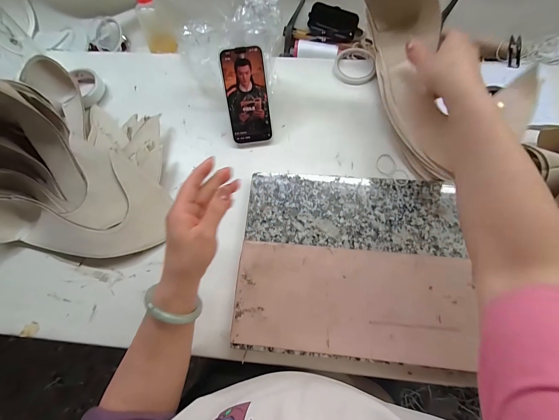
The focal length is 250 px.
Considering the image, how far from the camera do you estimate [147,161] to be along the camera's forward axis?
459 mm

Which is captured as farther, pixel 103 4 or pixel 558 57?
pixel 103 4

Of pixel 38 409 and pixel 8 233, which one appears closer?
pixel 8 233

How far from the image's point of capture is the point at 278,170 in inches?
18.75

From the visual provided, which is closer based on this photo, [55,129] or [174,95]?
[55,129]

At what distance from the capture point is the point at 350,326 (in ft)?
1.17

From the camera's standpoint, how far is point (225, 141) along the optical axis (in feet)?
1.67

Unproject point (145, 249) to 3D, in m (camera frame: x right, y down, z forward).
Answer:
(-0.227, 0.067, 0.430)

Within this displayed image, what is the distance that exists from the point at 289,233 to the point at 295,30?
18.76 inches

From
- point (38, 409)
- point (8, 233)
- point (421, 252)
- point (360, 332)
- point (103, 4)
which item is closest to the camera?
point (360, 332)

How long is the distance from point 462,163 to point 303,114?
31.3cm

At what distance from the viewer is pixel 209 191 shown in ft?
1.05

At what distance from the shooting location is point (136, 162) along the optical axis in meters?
0.45

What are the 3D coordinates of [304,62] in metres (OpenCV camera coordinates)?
(0.054, -0.321, 0.552)

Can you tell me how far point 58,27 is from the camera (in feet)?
2.41

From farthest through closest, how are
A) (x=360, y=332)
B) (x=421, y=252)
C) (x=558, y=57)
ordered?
(x=558, y=57), (x=421, y=252), (x=360, y=332)

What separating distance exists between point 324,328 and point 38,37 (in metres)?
1.04

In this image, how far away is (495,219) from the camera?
0.27 m

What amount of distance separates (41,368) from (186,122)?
1.16 meters

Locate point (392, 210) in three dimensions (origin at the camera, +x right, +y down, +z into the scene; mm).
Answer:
(184, 1, 414)

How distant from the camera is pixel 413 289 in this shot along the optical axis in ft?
1.22

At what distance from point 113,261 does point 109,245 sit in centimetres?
3.1

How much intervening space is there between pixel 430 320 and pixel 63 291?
0.57 metres
